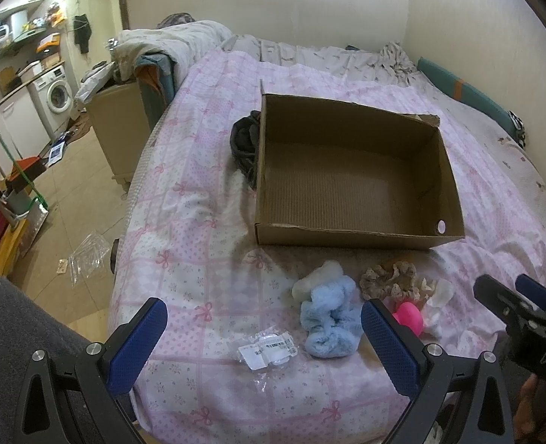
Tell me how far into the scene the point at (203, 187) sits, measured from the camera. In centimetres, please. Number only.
35.8
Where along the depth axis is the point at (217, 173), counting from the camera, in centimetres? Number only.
39.0
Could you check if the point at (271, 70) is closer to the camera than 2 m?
Yes
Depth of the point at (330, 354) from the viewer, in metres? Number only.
0.201
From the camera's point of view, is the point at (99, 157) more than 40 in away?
Yes
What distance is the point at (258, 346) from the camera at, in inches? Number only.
8.1
